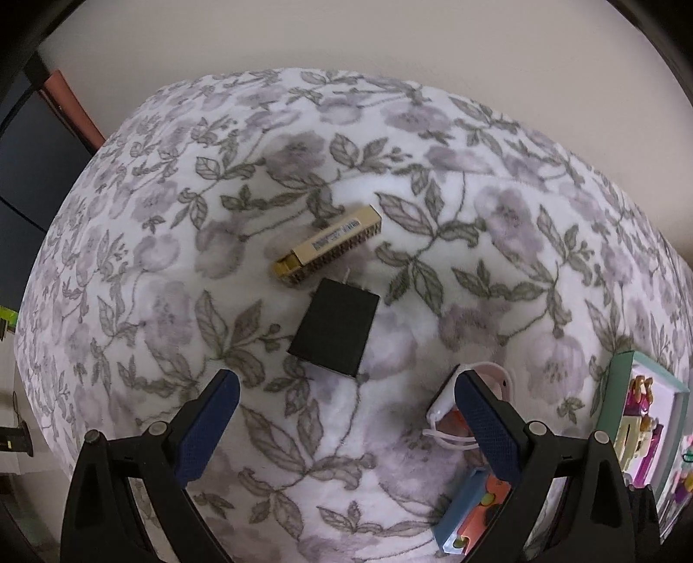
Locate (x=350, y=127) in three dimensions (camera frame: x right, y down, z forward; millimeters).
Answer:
(5, -176, 235)

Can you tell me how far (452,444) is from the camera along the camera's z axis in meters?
0.144

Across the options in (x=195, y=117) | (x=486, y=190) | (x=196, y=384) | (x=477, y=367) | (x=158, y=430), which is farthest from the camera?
(x=195, y=117)

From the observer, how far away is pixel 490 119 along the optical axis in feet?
0.765

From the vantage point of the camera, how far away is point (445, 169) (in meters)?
0.212

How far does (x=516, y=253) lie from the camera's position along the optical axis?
0.184m

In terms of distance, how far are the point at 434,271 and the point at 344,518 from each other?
0.624 feet

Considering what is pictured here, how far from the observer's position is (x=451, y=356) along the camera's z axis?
0.167 meters

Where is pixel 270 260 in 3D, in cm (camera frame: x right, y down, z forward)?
(-5.7, -2.8, 19.6)

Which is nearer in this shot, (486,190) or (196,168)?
(486,190)

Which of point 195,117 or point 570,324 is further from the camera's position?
point 195,117

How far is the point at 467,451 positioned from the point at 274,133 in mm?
338

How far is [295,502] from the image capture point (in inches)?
5.65

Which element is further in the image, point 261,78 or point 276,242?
point 261,78

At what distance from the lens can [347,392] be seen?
166 mm

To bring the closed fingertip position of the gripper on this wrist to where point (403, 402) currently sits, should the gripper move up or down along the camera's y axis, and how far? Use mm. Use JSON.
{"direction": "down", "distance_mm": 33}

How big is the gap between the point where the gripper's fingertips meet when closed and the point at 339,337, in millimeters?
23

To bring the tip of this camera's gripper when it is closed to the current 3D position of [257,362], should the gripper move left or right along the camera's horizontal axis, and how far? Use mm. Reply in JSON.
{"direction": "left", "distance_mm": 61}

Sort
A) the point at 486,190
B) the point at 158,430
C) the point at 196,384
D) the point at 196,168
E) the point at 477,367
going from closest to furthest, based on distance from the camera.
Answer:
the point at 158,430 < the point at 477,367 < the point at 196,384 < the point at 486,190 < the point at 196,168

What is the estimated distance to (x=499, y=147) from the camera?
218 mm

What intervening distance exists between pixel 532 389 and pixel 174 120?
0.553 m

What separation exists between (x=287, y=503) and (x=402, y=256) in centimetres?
19.9

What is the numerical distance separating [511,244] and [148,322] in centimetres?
31.7

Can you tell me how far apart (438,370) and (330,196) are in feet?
0.516

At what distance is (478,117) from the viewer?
23.4cm

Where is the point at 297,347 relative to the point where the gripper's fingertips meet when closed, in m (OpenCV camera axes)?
(-0.027, -0.007, 0.018)

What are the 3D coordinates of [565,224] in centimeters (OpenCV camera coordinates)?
(21.6, -7.2, 18.7)
